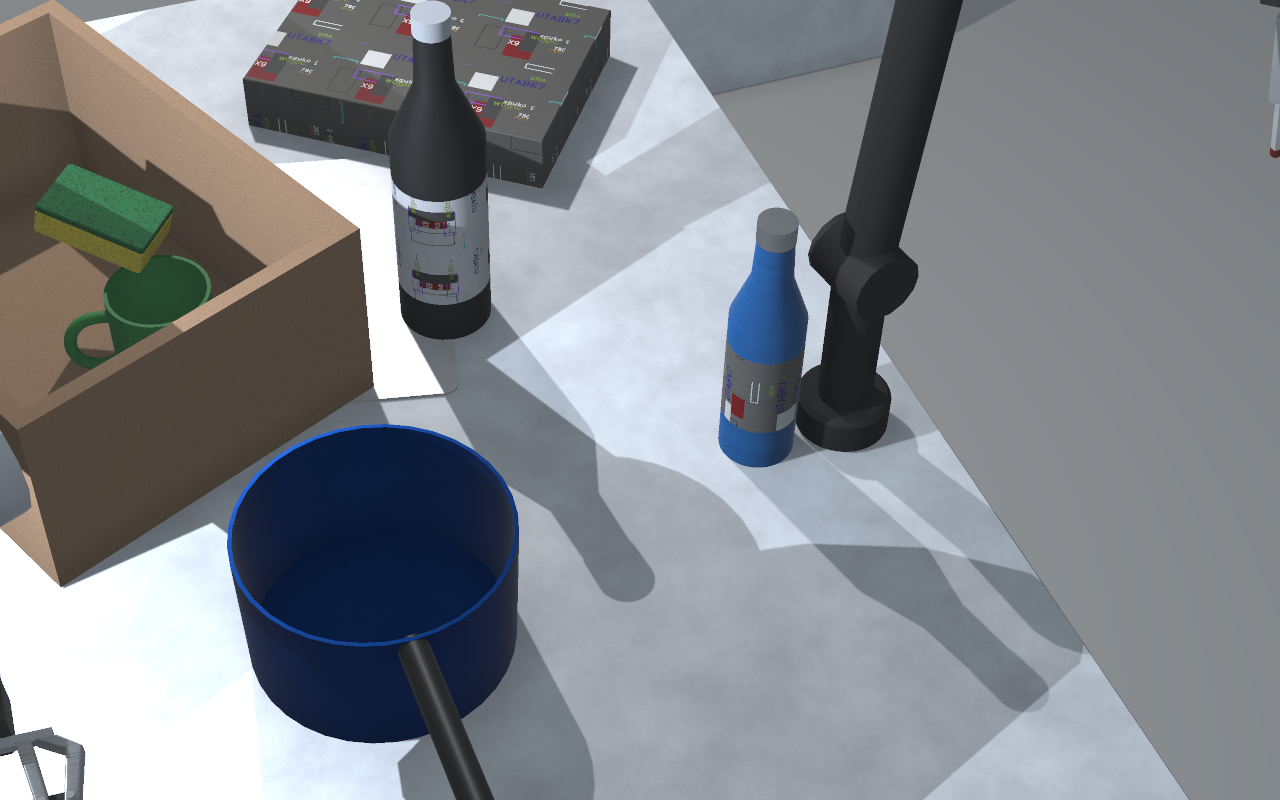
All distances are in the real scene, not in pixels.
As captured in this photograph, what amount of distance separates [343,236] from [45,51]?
0.387 metres

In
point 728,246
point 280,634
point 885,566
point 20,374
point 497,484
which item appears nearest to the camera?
point 280,634

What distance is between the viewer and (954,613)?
1534mm

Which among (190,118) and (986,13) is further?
(986,13)

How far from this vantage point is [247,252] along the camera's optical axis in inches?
66.37

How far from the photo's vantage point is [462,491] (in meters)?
1.512

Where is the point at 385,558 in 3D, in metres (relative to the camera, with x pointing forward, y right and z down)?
(1.549, -0.191, 0.119)

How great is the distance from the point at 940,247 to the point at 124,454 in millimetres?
1806

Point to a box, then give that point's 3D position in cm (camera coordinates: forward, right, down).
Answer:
[498, 66], at (188.8, -12.9, -30.5)

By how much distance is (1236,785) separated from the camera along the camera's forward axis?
2.436 metres

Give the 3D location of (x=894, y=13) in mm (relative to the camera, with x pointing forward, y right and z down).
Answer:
(1391, 171, -260)

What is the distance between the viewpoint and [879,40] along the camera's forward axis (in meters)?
3.373

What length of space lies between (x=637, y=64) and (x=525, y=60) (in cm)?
13.7

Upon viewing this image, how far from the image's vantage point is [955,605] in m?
1.539

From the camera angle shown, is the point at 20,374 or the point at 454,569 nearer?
the point at 454,569

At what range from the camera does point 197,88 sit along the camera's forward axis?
1.940 meters

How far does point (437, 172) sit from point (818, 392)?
1.132ft

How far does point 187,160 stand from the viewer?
1679mm
